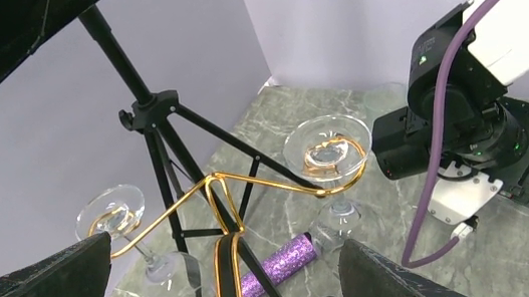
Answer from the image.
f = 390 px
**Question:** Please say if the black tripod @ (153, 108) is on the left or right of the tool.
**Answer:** left

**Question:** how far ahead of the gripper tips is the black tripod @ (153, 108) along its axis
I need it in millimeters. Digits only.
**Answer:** 293

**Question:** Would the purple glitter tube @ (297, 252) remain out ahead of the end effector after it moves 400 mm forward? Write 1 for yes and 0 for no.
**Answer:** 0

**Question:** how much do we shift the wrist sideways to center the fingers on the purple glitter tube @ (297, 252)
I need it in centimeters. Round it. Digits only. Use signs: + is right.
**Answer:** 9

